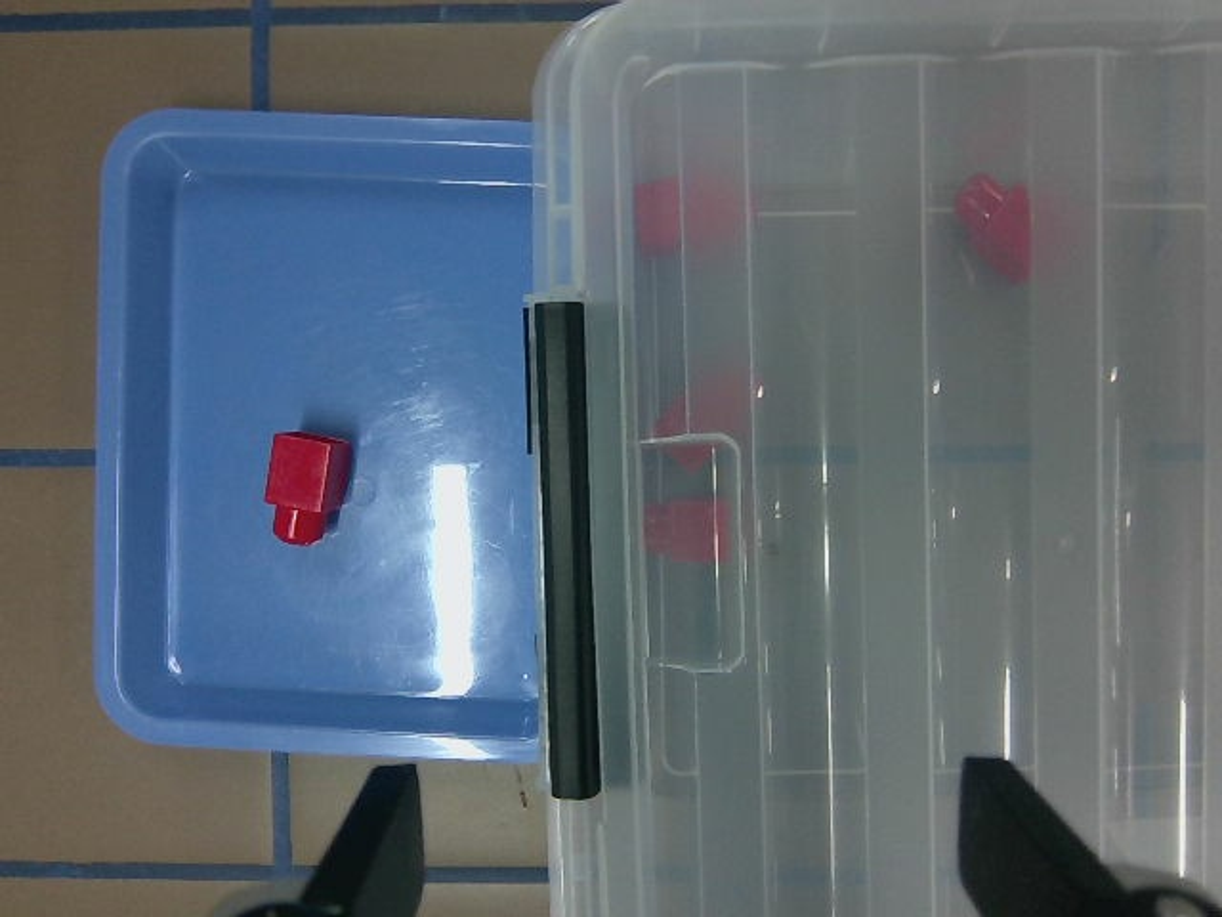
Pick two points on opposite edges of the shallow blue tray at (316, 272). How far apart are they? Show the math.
Actual span ≈ 33.1 cm
Edges: (315, 749), (324, 116)
Apparent span = √((324 - 315)² + (749 - 116)²) = 633 px
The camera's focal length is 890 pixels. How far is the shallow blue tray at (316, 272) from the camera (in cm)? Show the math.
Depth = focal length × actual span / apparent span = 890 × 33.1 / 633 = 46.5 cm
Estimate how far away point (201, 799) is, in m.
0.500
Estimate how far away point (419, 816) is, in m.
0.147
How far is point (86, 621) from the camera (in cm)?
49.6
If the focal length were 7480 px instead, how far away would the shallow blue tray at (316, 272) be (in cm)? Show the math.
Depth = focal length × actual span / apparent span = 7480 × 33.1 / 633 = 391.1 cm
